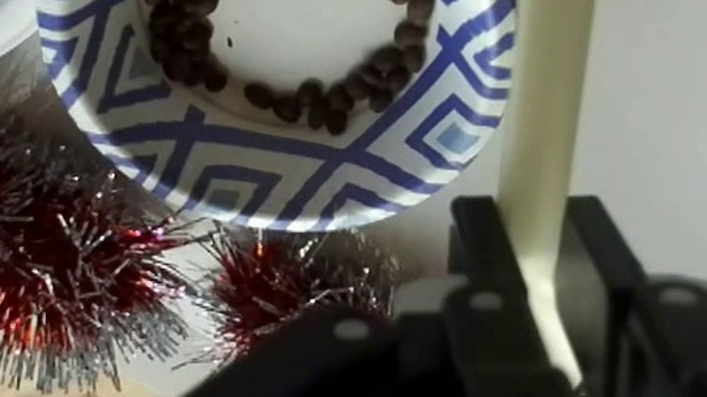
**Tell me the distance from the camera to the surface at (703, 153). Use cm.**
36.0 cm

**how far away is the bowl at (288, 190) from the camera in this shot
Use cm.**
34.2 cm

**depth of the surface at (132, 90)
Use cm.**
32.3 cm

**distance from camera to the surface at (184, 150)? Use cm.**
33.5 cm

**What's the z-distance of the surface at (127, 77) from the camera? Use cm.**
32.1 cm

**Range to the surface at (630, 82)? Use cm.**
34.1 cm

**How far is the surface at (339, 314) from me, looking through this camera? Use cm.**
12.3 cm

